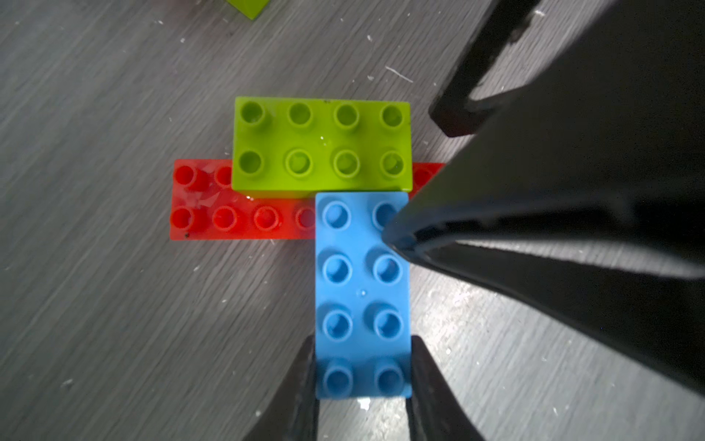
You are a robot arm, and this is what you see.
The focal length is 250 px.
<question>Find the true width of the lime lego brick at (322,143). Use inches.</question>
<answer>about 1.2 in</answer>
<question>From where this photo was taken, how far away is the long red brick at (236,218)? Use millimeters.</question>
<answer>about 94 mm</answer>
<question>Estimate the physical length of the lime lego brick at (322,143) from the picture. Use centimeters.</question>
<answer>about 6.2 cm</answer>
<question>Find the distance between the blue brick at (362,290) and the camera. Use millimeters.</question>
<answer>about 81 mm</answer>
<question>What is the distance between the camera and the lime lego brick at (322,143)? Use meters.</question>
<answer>about 0.084 m</answer>
